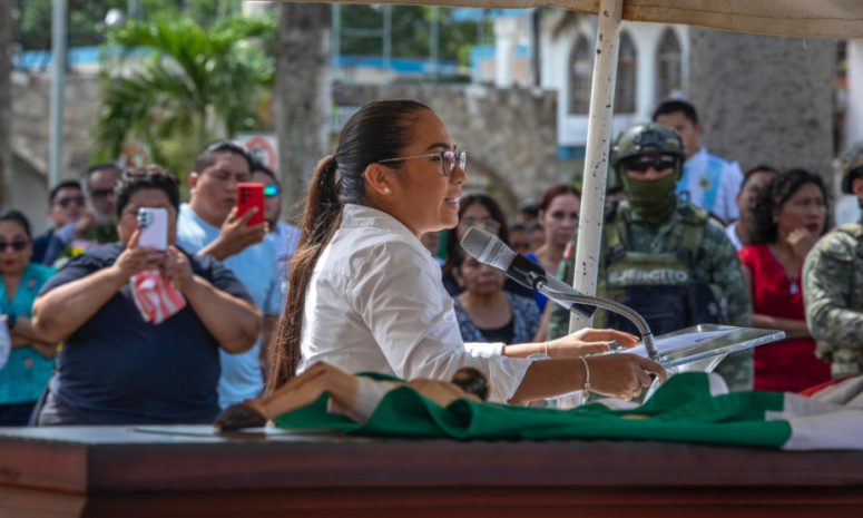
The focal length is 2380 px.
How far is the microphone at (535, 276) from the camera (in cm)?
569.7
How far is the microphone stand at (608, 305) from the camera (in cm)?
560.3
